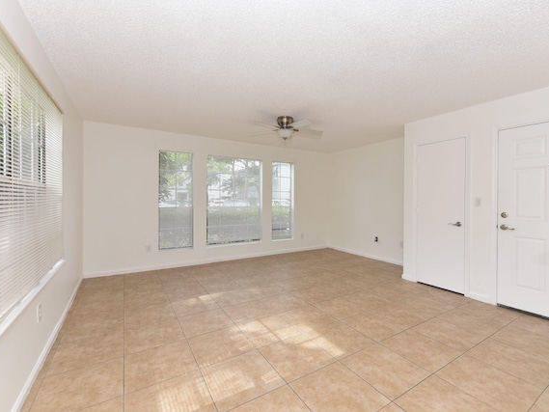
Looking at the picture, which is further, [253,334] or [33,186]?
[253,334]

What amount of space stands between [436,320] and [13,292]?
11.4 feet

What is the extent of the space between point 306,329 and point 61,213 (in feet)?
9.04

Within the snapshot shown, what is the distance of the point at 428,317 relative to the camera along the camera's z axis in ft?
9.12

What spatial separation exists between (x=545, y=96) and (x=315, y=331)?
339cm

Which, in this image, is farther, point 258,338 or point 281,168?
point 281,168

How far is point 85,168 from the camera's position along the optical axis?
168 inches

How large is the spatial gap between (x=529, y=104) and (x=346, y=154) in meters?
3.58

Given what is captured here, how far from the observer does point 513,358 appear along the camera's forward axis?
205 cm

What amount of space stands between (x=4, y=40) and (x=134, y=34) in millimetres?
731

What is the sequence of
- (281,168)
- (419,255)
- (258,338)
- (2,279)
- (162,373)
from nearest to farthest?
(2,279), (162,373), (258,338), (419,255), (281,168)

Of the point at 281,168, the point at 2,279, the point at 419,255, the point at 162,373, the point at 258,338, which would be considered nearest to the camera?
the point at 2,279

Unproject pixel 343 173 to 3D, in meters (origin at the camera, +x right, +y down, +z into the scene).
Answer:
(1.64, -0.78, 6.33)

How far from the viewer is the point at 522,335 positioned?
2393 millimetres

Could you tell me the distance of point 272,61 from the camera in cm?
232

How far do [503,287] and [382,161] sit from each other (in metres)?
2.99

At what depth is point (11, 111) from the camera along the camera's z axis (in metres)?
1.66

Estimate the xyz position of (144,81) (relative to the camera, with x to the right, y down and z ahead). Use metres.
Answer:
(-1.32, -1.27, 2.79)

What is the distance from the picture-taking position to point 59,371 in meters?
2.01

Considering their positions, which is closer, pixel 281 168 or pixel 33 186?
pixel 33 186

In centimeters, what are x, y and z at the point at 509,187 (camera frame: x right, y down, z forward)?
(271, -21, 297)

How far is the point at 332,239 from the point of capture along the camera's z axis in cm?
669

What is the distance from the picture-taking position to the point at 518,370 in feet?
6.23
